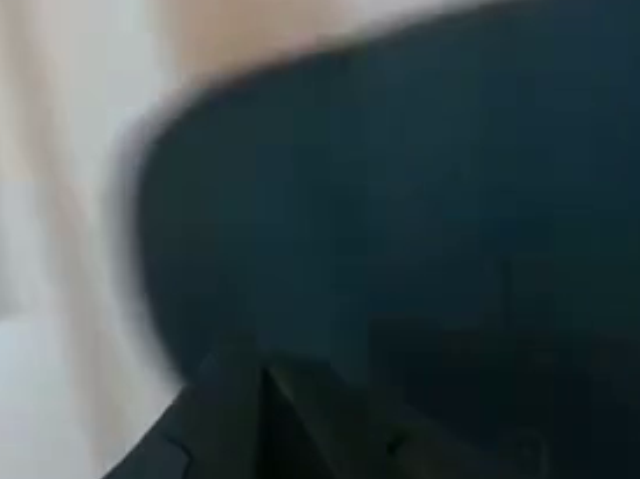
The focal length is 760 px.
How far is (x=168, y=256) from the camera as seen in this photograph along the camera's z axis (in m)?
0.15

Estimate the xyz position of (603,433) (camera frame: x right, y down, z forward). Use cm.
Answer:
(4.6, 3.2, 13.5)

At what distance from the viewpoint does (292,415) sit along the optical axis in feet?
0.27

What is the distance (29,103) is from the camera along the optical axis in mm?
190

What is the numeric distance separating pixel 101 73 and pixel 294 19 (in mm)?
51

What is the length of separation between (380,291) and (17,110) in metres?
0.11

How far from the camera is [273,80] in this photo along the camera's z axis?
151 millimetres

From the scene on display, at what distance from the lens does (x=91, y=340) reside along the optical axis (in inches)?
7.31

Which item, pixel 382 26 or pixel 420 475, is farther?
pixel 382 26

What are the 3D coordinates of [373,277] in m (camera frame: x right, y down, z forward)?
(0.009, 0.007, 0.145)

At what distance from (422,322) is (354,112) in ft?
0.13

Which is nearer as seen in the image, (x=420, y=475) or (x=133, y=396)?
(x=420, y=475)

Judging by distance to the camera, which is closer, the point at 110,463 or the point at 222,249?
the point at 222,249

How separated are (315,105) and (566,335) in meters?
0.06

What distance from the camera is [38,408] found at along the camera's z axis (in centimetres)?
19.0

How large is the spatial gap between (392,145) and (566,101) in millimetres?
30

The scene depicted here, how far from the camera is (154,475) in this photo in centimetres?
6.4

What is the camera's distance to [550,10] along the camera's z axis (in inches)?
5.44

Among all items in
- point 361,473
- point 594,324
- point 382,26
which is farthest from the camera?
point 382,26

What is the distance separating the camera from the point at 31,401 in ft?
0.63

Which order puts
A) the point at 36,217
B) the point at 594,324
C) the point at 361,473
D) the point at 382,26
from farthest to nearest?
the point at 36,217 > the point at 382,26 > the point at 594,324 > the point at 361,473

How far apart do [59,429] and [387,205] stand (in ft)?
0.35

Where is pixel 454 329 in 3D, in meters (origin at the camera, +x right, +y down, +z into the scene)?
(0.023, 0.016, 0.140)
